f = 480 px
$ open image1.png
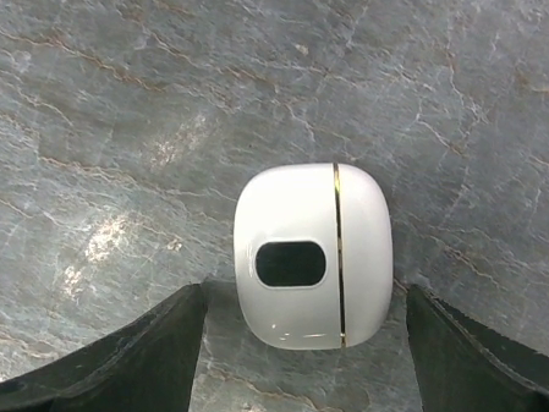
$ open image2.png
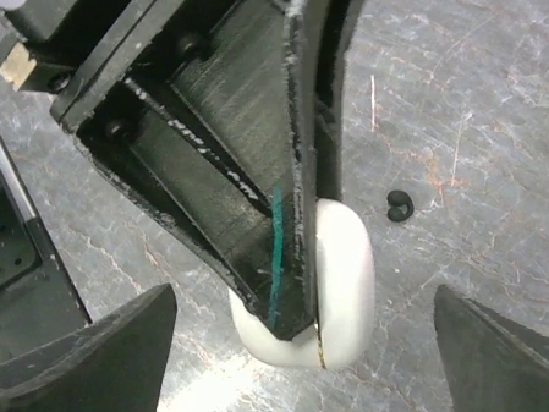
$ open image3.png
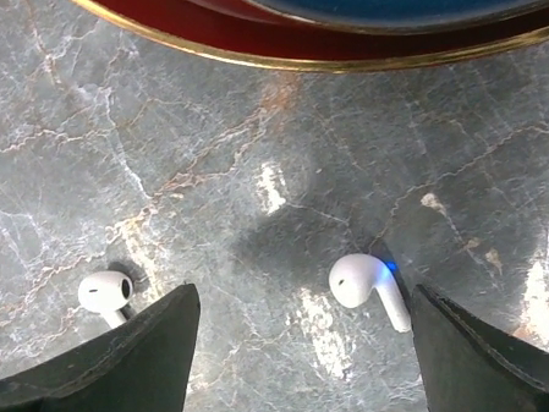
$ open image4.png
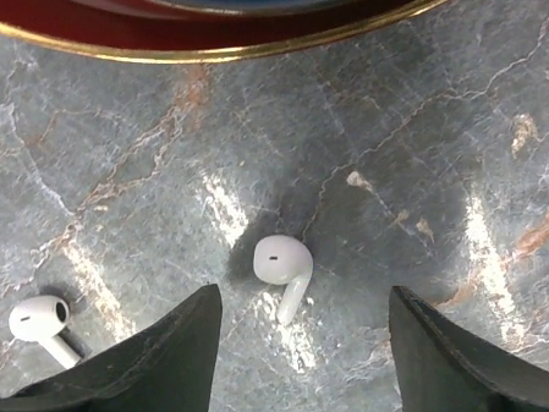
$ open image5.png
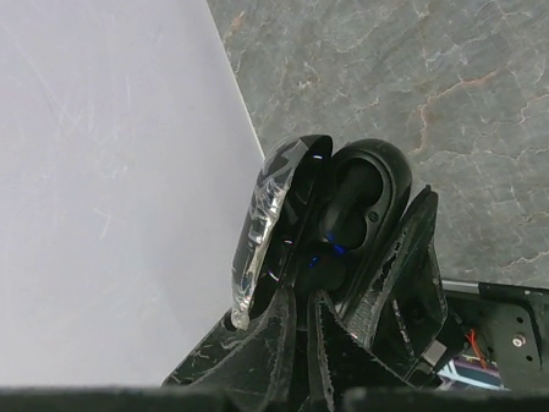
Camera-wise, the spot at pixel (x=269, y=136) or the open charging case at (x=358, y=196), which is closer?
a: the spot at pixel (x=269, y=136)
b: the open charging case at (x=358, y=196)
b: the open charging case at (x=358, y=196)
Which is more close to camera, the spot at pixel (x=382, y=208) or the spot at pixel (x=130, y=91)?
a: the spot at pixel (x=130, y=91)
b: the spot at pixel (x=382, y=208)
b: the spot at pixel (x=382, y=208)
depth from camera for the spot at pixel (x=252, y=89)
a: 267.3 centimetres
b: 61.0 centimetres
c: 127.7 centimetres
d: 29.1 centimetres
b: 61.0 centimetres
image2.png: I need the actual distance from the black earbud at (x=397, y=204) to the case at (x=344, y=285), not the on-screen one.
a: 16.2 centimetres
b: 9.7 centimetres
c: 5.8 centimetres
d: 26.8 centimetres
d: 26.8 centimetres
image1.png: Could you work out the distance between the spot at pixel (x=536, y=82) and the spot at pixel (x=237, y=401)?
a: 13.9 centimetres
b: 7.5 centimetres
a: 13.9 centimetres
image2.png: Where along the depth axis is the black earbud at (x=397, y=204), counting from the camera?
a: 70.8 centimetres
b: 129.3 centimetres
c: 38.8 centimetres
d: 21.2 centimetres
c: 38.8 centimetres
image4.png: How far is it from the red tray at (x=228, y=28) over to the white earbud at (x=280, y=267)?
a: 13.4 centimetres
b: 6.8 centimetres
b: 6.8 centimetres
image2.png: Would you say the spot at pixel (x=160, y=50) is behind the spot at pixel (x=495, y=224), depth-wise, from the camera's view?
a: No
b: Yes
a: No
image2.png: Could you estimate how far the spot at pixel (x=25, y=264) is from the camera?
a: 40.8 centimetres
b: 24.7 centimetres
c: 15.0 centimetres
a: 40.8 centimetres
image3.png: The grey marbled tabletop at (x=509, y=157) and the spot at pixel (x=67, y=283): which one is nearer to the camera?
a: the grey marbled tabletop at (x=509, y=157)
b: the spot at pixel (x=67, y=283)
a: the grey marbled tabletop at (x=509, y=157)
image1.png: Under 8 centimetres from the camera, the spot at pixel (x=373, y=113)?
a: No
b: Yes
a: No
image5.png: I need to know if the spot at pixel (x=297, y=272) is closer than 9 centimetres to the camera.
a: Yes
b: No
b: No
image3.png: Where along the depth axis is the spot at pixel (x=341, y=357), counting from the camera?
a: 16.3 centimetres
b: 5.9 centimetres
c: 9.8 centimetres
a: 16.3 centimetres
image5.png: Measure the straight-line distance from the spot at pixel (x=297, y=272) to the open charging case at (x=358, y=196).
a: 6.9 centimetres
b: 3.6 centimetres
b: 3.6 centimetres
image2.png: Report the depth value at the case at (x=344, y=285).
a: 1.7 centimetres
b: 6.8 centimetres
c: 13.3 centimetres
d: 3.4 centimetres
c: 13.3 centimetres
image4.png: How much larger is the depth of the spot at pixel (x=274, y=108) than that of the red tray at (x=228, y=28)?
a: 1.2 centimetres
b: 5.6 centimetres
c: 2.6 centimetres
c: 2.6 centimetres
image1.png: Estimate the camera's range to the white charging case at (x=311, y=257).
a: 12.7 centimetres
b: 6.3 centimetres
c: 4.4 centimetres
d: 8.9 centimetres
a: 12.7 centimetres
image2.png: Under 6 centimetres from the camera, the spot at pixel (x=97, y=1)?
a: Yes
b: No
b: No
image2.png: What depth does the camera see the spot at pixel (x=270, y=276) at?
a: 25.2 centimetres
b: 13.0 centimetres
b: 13.0 centimetres
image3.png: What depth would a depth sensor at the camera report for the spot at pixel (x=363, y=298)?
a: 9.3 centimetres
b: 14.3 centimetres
b: 14.3 centimetres
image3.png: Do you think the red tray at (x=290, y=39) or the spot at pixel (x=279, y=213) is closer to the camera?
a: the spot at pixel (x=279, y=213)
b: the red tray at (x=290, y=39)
b: the red tray at (x=290, y=39)
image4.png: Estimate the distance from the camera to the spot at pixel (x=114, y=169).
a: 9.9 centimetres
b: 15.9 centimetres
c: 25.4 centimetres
b: 15.9 centimetres
